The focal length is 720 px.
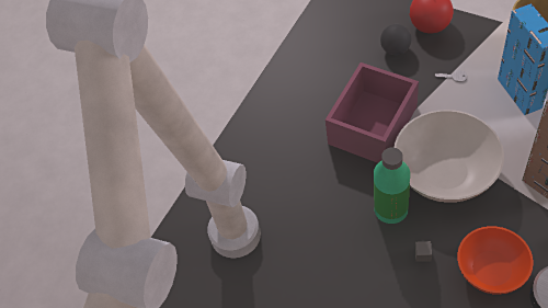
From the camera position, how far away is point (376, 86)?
1262 millimetres

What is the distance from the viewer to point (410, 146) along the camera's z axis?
1.189m

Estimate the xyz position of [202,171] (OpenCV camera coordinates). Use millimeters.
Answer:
(-93, 23, 930)

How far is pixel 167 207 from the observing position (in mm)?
1994

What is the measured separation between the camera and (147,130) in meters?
2.153

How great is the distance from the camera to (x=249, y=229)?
112.7 centimetres

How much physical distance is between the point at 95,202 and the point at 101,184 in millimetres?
17

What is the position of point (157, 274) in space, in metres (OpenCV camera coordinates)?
(-0.101, 0.105, 0.626)

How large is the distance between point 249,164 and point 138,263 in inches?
25.00

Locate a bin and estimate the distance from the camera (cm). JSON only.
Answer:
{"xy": [372, 112], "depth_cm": 126.4}

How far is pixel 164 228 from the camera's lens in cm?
118.8

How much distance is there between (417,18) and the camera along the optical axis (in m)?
1.314

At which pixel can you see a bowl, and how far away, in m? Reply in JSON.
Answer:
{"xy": [451, 155], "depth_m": 1.193}

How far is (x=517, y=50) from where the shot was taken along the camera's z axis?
1163 millimetres

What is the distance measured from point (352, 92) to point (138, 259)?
701 mm

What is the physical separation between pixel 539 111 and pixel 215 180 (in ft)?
1.972
